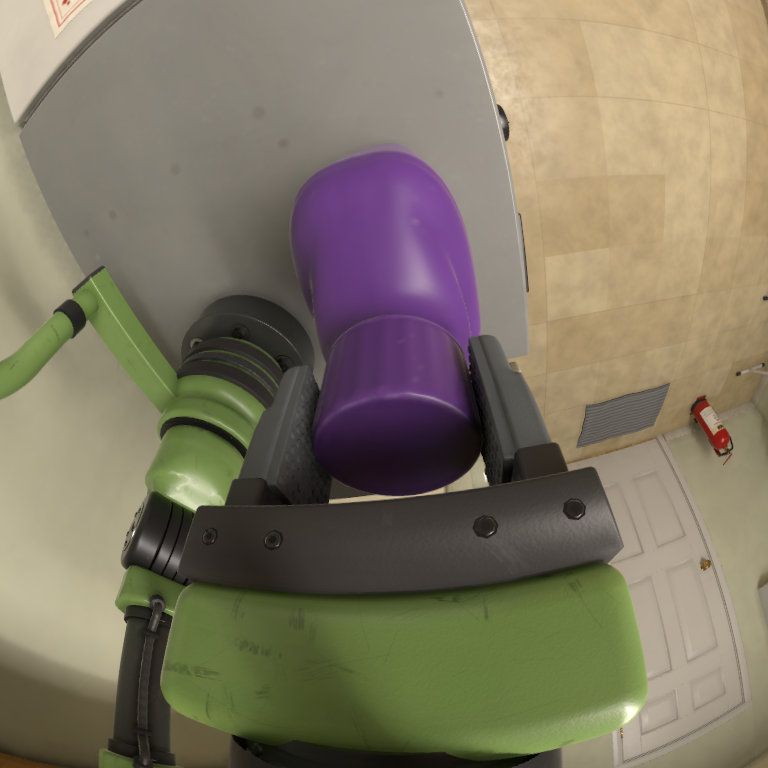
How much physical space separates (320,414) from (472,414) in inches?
1.77

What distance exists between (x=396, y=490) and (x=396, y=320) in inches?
2.47

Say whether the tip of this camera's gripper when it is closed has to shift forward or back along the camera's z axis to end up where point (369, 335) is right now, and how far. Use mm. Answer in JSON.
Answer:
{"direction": "back", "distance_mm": 18}

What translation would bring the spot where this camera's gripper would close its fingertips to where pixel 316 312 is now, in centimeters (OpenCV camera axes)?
(-3.4, -3.3, 1.1)

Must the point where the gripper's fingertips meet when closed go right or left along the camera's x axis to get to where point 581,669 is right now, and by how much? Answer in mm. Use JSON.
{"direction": "right", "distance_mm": 25}

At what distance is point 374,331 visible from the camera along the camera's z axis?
0.114 meters

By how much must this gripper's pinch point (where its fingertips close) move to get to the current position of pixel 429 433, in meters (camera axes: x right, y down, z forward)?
(0.009, 0.013, -0.030)

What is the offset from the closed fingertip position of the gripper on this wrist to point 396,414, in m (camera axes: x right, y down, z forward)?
(-0.001, 0.007, -0.035)

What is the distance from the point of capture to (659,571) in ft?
4.244

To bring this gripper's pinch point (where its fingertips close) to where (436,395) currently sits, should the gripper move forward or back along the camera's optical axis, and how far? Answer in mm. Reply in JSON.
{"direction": "back", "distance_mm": 39}

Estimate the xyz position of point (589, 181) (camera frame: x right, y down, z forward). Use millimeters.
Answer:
(751, -740, 929)

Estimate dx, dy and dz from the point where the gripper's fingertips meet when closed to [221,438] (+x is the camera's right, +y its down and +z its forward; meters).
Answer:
(-0.155, 0.048, 0.155)

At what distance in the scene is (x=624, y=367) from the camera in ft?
4.909

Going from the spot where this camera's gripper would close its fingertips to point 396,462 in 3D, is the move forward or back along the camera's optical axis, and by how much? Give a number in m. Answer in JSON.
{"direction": "back", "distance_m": 0.020}

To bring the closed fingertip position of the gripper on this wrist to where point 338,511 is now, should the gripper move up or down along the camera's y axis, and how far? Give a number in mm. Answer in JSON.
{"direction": "down", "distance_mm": 25}

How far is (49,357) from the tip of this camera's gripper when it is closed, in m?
0.266

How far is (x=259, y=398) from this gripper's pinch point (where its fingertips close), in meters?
0.229

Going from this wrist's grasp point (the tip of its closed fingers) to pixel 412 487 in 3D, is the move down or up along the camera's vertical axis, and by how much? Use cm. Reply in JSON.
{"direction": "down", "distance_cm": 3.7}

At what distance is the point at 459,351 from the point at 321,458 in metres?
0.062

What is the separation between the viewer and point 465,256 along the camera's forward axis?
0.479 ft
